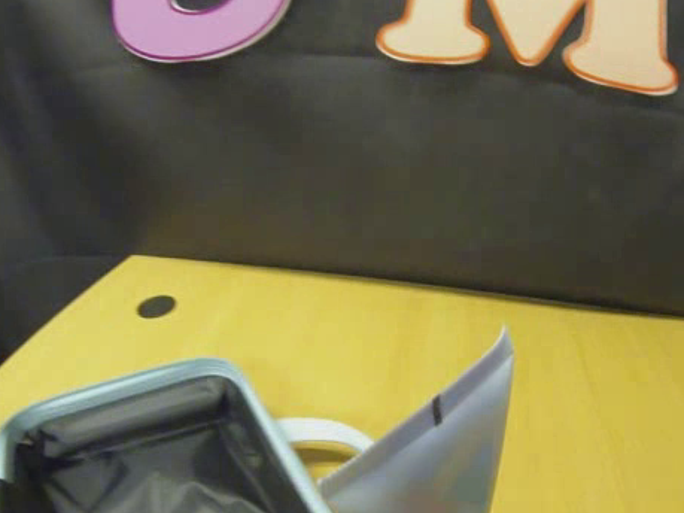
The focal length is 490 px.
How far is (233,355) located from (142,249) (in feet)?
1.014

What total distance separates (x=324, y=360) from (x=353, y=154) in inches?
10.52

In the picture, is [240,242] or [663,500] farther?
[240,242]

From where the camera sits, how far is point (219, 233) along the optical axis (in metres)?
0.648

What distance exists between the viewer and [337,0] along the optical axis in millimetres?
463

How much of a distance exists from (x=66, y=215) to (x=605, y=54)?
2.606 feet

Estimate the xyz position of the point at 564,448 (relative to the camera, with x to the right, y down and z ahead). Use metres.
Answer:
(0.193, 0.189, 0.354)

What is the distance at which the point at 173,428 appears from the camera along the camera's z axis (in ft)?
1.192

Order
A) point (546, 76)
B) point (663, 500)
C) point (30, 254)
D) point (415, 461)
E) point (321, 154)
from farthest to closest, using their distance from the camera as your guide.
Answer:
point (30, 254) > point (321, 154) > point (546, 76) > point (663, 500) > point (415, 461)

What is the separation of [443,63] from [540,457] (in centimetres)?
46.1

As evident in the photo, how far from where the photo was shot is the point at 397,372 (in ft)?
1.521

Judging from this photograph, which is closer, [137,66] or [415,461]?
[415,461]

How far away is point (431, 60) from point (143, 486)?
531 millimetres

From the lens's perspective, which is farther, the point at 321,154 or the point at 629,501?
the point at 321,154

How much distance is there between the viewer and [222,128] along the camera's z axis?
1.862 feet

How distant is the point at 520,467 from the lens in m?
0.338

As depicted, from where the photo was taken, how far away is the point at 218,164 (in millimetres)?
594

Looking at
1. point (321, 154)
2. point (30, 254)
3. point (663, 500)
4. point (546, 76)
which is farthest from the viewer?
point (30, 254)

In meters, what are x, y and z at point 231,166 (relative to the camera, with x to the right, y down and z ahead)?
(-0.143, -0.133, 0.593)

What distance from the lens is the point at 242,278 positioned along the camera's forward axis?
2.126ft

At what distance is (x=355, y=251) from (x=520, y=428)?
0.329 meters

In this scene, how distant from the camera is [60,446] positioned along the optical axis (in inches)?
12.34

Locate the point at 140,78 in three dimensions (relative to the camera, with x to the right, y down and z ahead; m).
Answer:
(-0.271, -0.270, 0.550)
